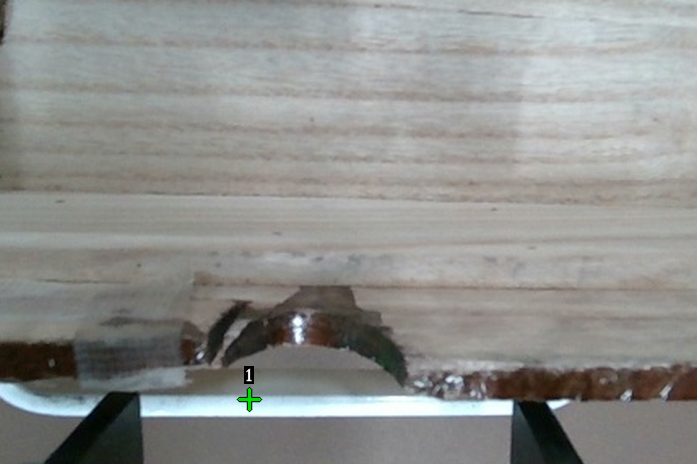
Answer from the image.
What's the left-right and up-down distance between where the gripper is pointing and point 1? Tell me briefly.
Translate 19 millimetres left and 10 millimetres up.
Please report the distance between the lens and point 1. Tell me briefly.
It's about 159 millimetres away.
